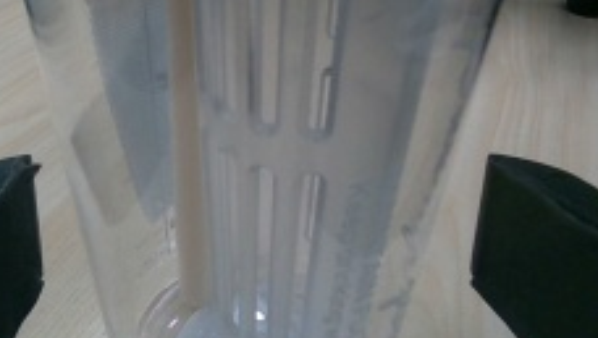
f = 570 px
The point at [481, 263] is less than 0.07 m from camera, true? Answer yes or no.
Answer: No.
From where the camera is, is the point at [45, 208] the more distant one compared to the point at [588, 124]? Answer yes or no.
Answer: No.
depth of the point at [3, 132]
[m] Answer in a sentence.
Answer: The depth is 0.230 m.
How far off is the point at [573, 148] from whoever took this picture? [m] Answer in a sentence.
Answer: It's about 0.249 m away.
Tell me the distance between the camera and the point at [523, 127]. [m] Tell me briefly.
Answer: 0.260 m.
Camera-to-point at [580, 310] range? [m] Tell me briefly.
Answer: Close to 0.082 m.
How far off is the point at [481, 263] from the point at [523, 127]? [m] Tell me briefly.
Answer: approx 0.175 m
